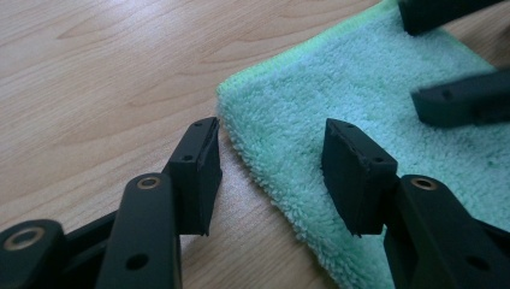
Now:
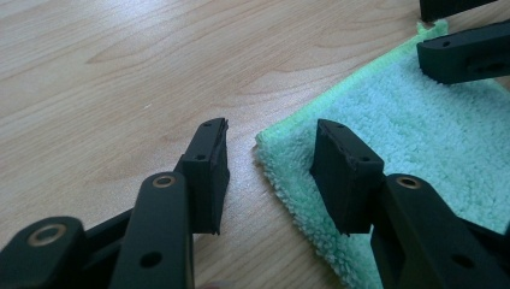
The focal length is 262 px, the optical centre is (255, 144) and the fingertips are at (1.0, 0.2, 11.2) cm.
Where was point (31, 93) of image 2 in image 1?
[5, 66]
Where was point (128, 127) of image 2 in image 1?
[95, 95]
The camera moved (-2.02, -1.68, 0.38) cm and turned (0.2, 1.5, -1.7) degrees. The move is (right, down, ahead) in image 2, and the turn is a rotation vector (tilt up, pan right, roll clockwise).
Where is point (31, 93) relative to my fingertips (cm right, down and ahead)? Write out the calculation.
Same point in image 1: (5, 66)
Lens distortion: small
Without the rotation = (5, 66) rotated by (-0.2, -1.5, 1.7) degrees = (-6, 57)
Parallax in x = -6 - 31 = -37 px
Pixels from centre = -6 - 255 = -261 px
Depth = (focal length · move right - pixels from centre · move ahead) / parallax = (262 · (-2.02) - (-261) · 0.38) / (-37) = (-529.24 - (-99.18)) / (-37) = -430.06 / (-37) = 11.6 cm
Right of the camera = (x - centre x) · depth / focal length = (31 - 255) · 11.6 / 262 = -9.9 cm
Down from the camera = (y - centre y) · depth / focal length = (93 - 144) · 11.6 / 262 = -2.3 cm
Offset = (right, down, depth) - fingertips = (-9.9, -2.3, 11.6) - (1.0, 0.2, 11.2) = (-10.9, -2.5, 0.4) cm
Between the fingers? no
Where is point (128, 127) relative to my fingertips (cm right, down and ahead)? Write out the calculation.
Same point in image 1: (95, 95)
Lens distortion: small
Without the rotation = (95, 95) rotated by (-0.2, -1.5, 1.7) degrees = (87, 90)
Parallax in x = 87 - 128 = -41 px
Pixels from centre = 87 - 255 = -168 px
Depth = (focal length · move right - pixels from centre · move ahead) / parallax = (262 · (-2.02) - (-168) · 0.38) / (-41) = (-529.24 - (-63.84)) / (-41) = -465.4 / (-41) = 11.4 cm
Right of the camera = (x - centre x) · depth / focal length = (128 - 255) · 11.4 / 262 = -5.5 cm
Down from the camera = (y - centre y) · depth / focal length = (127 - 144) · 11.4 / 262 = -0.7 cm
Offset = (right, down, depth) - fingertips = (-5.5, -0.7, 11.4) - (1.0, 0.2, 11.2) = (-6.5, -0.9, 0.2) cm
Between the fingers? no
